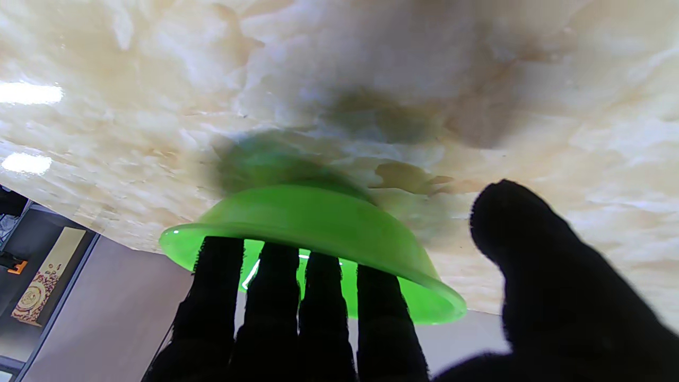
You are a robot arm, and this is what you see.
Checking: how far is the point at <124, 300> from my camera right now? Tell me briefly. The point at <124, 300> sits 447 mm from the camera.
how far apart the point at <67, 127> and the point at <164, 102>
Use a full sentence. Taking depth into account, the point at <67, 127> and the point at <164, 102> are 95 mm apart.
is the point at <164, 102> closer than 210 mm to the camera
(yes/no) yes
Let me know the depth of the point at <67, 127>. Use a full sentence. The estimated depth of the point at <67, 127> from the camera is 182 mm.
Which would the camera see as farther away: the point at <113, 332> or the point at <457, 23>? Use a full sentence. Seen from the camera, of the point at <113, 332> and the point at <457, 23> the further one is the point at <113, 332>.
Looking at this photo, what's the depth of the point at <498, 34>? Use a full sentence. From where the picture was taken, the point at <498, 34> is about 83 mm away.
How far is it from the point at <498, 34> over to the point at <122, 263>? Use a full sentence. In the real scene, the point at <498, 34> and the point at <122, 263> are separated by 584 mm, point to point.
